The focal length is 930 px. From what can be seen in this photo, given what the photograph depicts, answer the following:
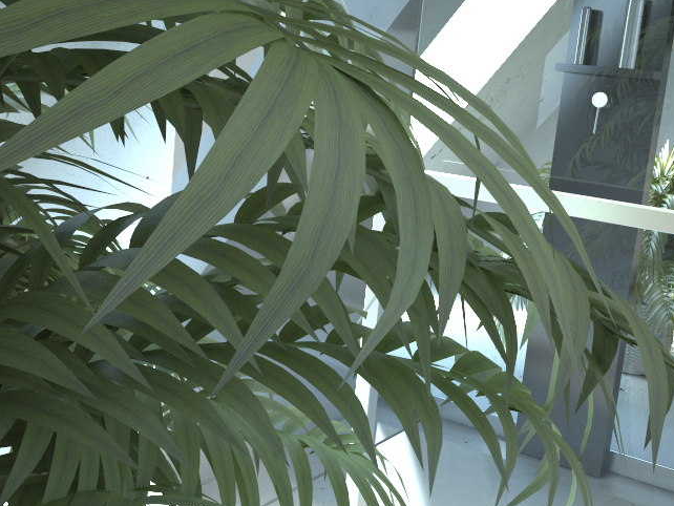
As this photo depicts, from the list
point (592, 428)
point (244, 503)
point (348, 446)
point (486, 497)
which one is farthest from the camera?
point (486, 497)

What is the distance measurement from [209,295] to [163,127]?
11cm

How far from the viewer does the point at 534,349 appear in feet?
5.11

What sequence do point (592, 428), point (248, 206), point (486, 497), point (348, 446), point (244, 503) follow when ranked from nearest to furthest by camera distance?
point (248, 206) < point (244, 503) < point (348, 446) < point (592, 428) < point (486, 497)

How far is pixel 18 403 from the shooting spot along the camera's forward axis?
424 mm

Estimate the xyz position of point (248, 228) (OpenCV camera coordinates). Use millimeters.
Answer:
(-41, -11, 425)

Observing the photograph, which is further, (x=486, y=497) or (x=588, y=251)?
(x=486, y=497)

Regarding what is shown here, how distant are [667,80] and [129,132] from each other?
1.14 m

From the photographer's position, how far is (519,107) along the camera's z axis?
1.52 metres

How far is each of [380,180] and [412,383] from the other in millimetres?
102

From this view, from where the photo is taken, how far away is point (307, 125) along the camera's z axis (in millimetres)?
406

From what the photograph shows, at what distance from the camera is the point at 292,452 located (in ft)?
1.78

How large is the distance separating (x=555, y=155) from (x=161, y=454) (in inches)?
44.3

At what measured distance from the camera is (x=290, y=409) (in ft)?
1.93

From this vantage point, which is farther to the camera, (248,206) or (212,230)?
(248,206)

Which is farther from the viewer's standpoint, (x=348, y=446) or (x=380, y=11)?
(x=380, y=11)

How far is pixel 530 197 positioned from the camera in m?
1.40

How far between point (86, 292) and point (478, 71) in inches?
49.2

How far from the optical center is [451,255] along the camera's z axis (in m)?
0.38

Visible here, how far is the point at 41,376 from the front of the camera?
380mm

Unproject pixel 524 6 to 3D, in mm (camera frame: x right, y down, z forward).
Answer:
(304, -399, 1498)

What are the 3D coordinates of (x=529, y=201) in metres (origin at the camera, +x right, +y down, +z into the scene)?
(0.29, -0.08, 1.40)

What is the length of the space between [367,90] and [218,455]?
34 cm
